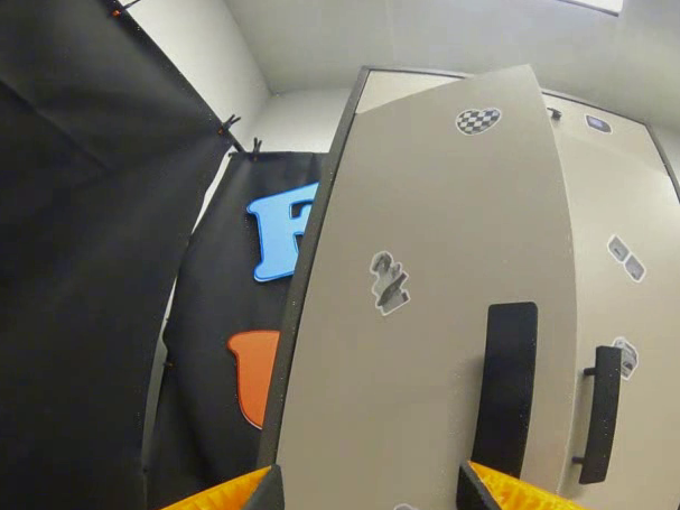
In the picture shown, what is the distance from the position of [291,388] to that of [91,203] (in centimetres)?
67.5

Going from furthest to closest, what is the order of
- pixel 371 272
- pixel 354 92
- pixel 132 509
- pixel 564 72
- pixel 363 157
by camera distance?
pixel 564 72, pixel 132 509, pixel 354 92, pixel 363 157, pixel 371 272

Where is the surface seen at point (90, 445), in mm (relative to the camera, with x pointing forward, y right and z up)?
(539, -574, -434)

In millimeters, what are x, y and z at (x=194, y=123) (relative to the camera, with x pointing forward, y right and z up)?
(966, -443, 466)

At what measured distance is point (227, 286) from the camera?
3.082ft

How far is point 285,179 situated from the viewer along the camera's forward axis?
1149 mm

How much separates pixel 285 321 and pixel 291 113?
2.044m

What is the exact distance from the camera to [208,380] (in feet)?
2.620

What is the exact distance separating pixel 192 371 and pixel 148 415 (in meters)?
0.191

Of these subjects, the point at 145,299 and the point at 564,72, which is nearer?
the point at 145,299

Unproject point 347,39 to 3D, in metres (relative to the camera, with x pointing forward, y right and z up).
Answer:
(1.761, 0.006, 1.459)

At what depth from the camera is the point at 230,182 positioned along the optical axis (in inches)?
45.20

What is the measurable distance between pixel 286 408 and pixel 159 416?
2.333 ft

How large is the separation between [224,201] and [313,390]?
37.24 inches

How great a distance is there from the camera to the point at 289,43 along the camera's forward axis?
182.6 centimetres

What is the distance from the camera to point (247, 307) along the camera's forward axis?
907 mm

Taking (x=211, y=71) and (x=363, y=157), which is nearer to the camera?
(x=363, y=157)

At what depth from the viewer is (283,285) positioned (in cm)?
94.5

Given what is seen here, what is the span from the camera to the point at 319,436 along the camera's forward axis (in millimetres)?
261

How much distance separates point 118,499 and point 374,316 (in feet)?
2.848

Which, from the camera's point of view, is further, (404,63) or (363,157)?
(404,63)

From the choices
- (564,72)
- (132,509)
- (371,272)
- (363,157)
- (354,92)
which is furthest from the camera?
(564,72)

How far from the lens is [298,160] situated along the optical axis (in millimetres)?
1188
